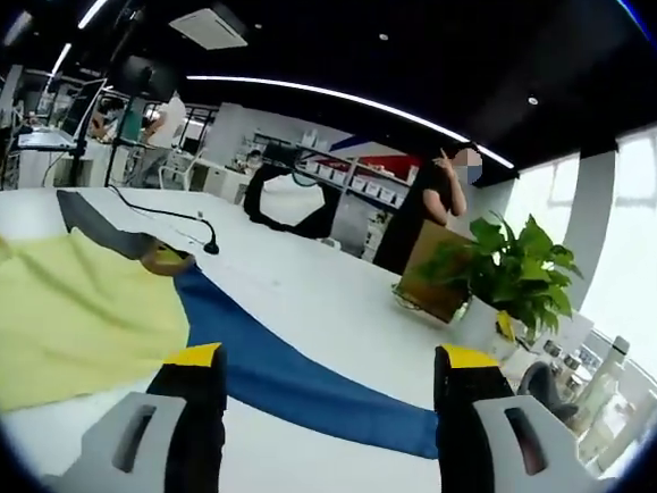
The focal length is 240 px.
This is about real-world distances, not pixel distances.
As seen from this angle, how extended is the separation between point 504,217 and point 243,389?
4.28 m

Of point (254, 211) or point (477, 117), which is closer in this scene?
point (254, 211)

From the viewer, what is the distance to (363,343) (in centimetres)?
38.6

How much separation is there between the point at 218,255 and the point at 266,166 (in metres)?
0.80

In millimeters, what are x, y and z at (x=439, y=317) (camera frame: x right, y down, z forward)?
(330, 214, 637)

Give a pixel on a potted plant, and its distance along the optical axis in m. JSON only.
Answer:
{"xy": [510, 269], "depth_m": 0.390}

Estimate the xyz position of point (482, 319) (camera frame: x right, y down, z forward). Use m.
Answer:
(0.346, 0.168, 0.440)

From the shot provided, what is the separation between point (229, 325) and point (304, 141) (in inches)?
213.14

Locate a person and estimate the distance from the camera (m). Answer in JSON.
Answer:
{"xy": [424, 212], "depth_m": 1.338}

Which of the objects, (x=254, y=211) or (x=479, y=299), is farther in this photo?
(x=254, y=211)

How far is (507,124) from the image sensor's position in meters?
2.16

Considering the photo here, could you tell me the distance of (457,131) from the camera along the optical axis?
315.5 cm

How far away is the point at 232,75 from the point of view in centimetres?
361.3

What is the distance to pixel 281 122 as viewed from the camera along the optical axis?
201.33 inches

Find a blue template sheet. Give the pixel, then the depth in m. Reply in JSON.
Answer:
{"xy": [300, 383], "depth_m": 0.244}

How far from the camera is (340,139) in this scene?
497.6cm

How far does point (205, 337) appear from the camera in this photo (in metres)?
0.25

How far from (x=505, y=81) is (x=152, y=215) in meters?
2.92

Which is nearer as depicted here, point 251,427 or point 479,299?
point 251,427

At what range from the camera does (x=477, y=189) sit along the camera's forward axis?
4.56m
